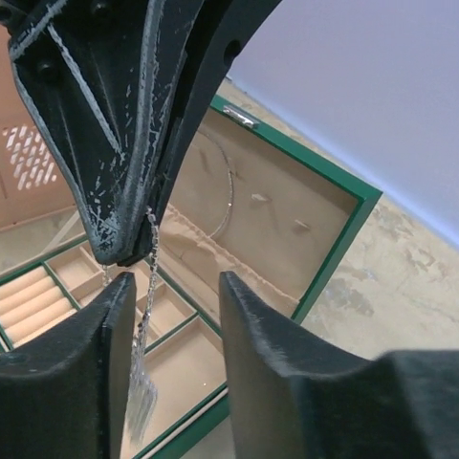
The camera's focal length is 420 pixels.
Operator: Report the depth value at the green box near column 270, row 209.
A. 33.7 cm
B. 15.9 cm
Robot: A.
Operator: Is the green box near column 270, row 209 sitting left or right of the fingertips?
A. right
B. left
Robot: A.
